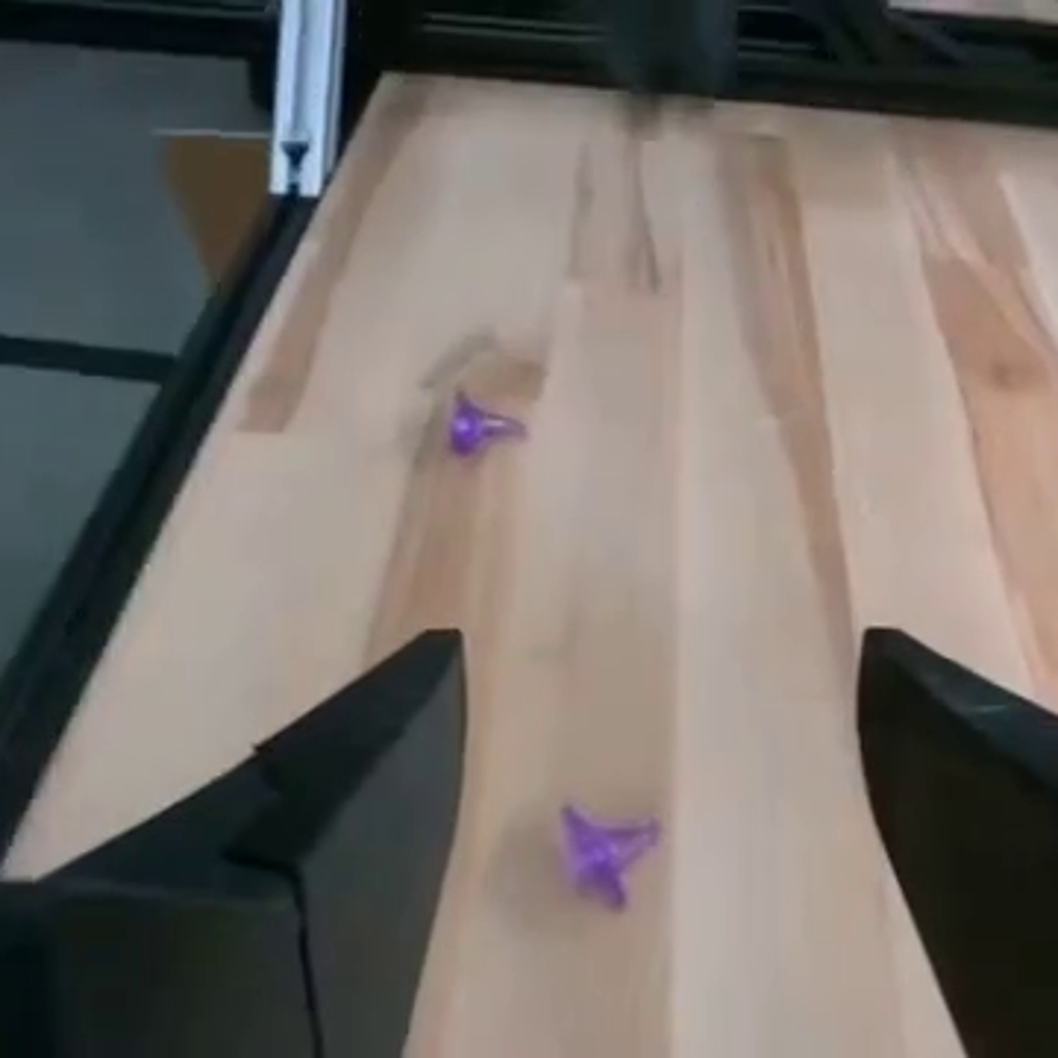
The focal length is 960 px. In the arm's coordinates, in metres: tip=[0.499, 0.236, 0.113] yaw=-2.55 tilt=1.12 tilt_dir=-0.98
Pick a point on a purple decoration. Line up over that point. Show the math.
Purple decoration: at (601, 847)
Where the gripper would land: (642, 998)
Gap right in the image: about -0.009 m
Gap up in the image: about 0.030 m
Image right, in the arm's axes = (cos(yaw), sin(yaw)) = (cos(-2.55), sin(-2.55)) = (-0.830, -0.558)
Image up, in the arm's axes = (-sin(yaw), cos(yaw)) = (0.558, -0.830)
Move = gap right * image right + gap up * image up = -0.009 * (-0.830, -0.558) + 0.030 * (0.558, -0.830) = (0.024, -0.020) m
New position = tip + move = (0.499, 0.236) + (0.024, -0.020) = (0.523, 0.216) m
Distance to move = sqrt(0.024^2 + (-0.020)^2) = 0.031 m
Lined up already (within 0.02 m)? 0.031 >= 0.02, so no
